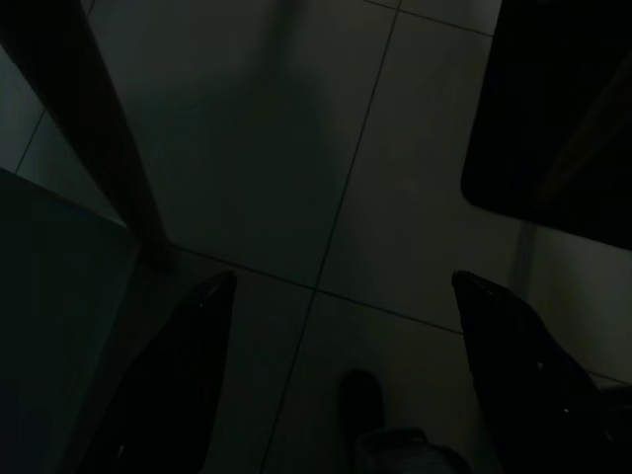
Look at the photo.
**Give the depth of the spot at (x=605, y=94) relative to the camera. A rough figure will do.**
Approximately 19 inches.

**what is distance of the spot at (x=483, y=289) to the camera
A rough figure will do.**
Approximately 4 inches.

**Is the separation between the spot at (x=157, y=217) and the camera under 10 inches?**
No.

**Distance to the spot at (x=400, y=404) exceeds distance to the spot at (x=44, y=72) by how much? A rough figure will do.**
Approximately 15 inches.

**What depth does the camera see the spot at (x=268, y=26) at? A rough figure will do.**
Approximately 31 inches.

**40 inches: is the spot at (x=291, y=288) farther than that from the camera?**
No.

**Q: distance between the spot at (x=157, y=217) and the spot at (x=483, y=289)? A rough figure will do.**
Approximately 18 inches.

